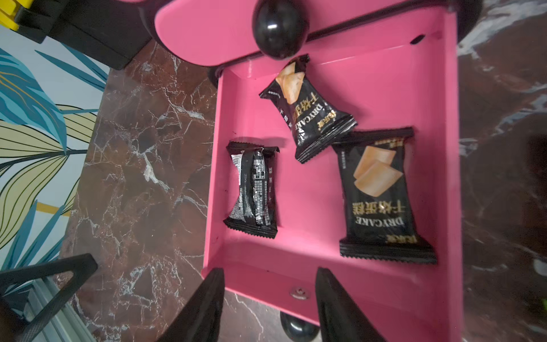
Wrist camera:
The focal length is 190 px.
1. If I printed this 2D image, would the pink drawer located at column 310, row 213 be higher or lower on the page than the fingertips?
Higher.
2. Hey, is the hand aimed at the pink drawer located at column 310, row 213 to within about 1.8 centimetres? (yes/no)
No.
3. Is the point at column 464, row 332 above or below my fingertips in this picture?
Below.
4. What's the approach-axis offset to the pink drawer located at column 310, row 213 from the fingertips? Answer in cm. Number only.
6.8
